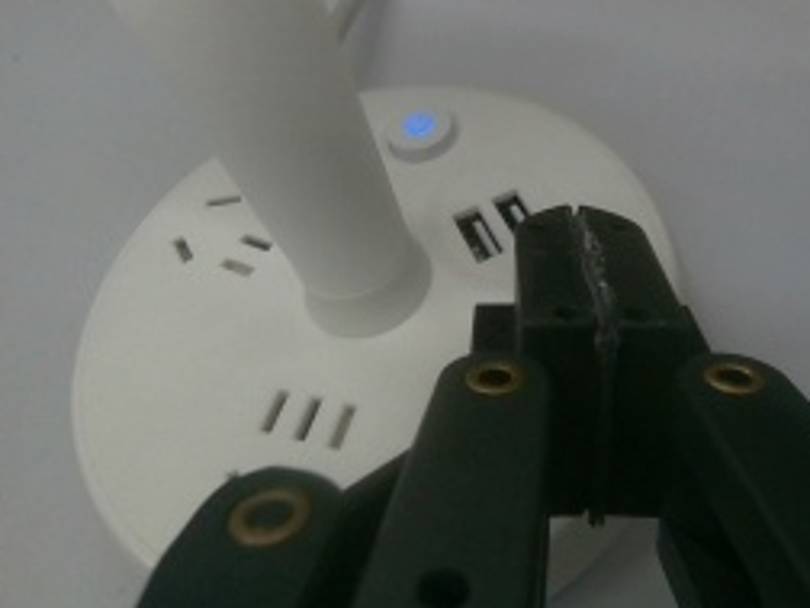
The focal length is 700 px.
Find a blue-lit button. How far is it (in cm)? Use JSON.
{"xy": [422, 133], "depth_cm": 15.4}
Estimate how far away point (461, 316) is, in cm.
12.6
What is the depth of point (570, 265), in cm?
9.3
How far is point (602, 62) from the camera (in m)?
0.211
